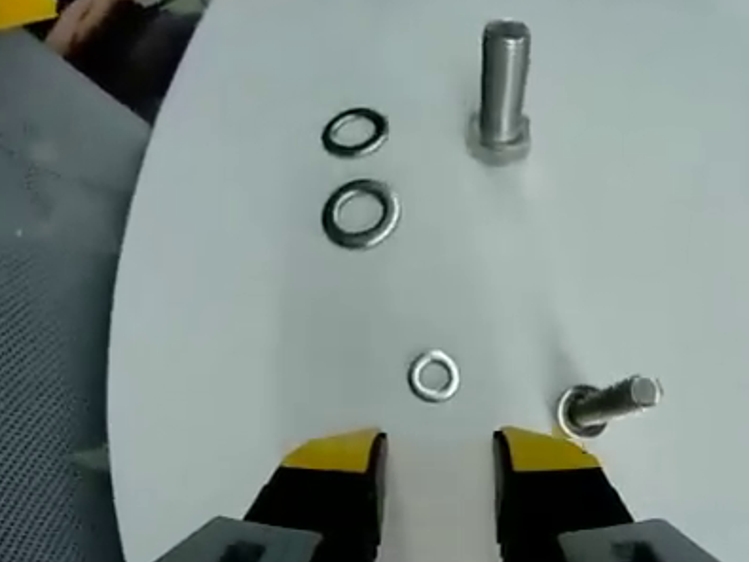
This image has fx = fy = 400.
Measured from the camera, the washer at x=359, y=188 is 185 mm away.
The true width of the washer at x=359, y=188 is 35 mm.
